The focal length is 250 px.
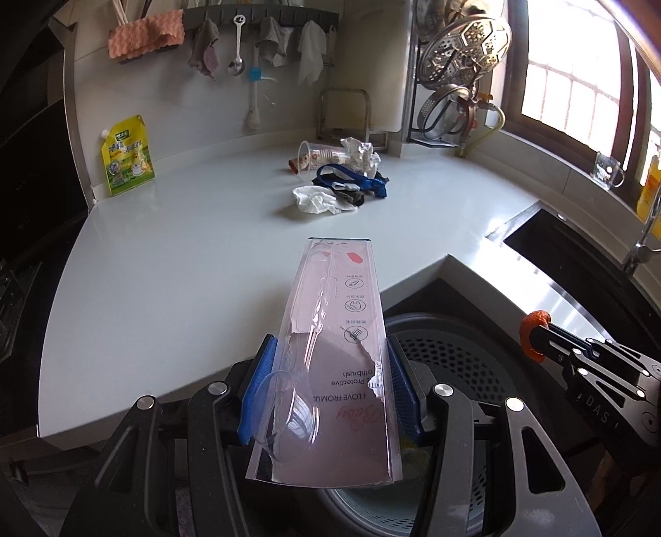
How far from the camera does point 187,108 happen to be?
44.7 centimetres

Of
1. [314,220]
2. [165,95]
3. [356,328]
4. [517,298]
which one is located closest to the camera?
[356,328]

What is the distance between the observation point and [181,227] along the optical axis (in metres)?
0.301

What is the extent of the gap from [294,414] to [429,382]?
0.052m

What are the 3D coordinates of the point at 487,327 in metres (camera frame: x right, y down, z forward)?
(0.192, 0.062, 0.262)

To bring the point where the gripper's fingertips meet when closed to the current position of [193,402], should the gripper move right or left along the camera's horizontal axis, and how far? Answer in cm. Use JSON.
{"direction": "left", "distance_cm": 4.3}

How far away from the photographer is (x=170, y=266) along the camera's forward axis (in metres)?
0.240

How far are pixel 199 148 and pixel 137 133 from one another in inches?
7.10

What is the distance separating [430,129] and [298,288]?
1.868ft

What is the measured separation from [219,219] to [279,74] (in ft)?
1.668

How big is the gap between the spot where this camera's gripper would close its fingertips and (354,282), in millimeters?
42

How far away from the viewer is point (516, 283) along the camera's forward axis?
0.243 meters

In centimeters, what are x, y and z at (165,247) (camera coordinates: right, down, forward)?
(-20.7, -3.7, 26.8)

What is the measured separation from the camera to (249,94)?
51.5 cm

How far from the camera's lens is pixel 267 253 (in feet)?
0.859

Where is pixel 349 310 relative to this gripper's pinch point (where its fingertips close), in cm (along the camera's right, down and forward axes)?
(1.0, -1.7, 0.3)

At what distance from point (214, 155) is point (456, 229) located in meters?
0.595

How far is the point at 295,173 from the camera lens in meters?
0.448

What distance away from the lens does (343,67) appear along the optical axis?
51.8 centimetres

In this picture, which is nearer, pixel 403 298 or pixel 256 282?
pixel 256 282

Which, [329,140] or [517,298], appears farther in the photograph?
[329,140]

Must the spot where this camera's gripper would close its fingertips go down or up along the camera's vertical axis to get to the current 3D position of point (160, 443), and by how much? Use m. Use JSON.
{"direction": "down", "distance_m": 0.017}

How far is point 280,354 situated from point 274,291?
0.378 feet

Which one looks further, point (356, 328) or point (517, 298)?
point (517, 298)

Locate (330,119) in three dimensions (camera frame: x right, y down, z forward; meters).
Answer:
(0.001, -0.450, 0.625)

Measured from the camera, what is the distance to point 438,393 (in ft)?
0.234

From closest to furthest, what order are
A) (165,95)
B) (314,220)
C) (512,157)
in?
1. (314,220)
2. (165,95)
3. (512,157)
